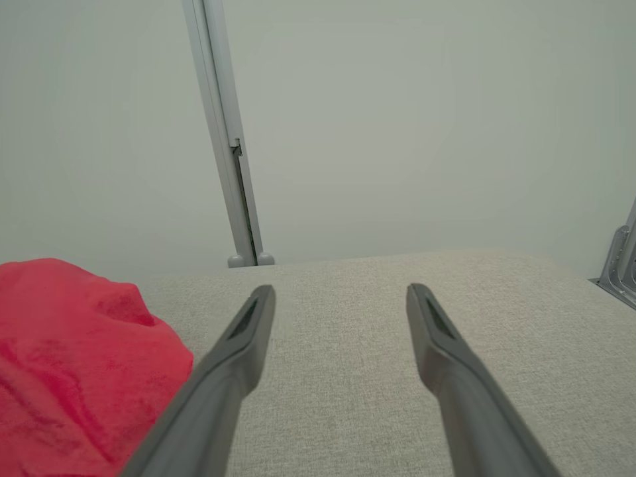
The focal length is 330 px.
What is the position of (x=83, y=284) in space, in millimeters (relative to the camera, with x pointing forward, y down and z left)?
(247, 35, 175)

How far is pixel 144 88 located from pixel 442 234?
2.365 feet

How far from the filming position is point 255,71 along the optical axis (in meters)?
0.667

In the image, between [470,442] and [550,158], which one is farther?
[550,158]

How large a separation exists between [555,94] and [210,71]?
28.35 inches

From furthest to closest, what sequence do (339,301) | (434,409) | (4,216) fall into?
(4,216) → (339,301) → (434,409)

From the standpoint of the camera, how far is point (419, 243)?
0.811 meters

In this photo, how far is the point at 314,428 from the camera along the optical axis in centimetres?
20.7

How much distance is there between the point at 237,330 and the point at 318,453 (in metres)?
0.154

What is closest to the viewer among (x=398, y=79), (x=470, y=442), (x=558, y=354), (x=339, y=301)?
(x=470, y=442)

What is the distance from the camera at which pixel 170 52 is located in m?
0.653

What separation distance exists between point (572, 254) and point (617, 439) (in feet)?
2.688

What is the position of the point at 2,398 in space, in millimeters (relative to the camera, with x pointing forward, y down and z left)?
(167, 84, 167)

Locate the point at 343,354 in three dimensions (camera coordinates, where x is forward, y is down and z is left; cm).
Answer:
(27.2, 10.0, -2.2)

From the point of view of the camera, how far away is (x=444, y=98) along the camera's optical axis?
0.689 m

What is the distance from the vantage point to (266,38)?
2.122ft

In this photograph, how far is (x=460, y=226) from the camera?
79.7cm

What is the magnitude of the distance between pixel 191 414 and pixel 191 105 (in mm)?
732

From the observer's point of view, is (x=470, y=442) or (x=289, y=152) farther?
(x=289, y=152)

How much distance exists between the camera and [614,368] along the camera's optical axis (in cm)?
23.9

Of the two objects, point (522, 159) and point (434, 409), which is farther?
point (522, 159)

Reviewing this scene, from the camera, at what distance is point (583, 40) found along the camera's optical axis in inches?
25.61

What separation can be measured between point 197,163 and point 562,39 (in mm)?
798
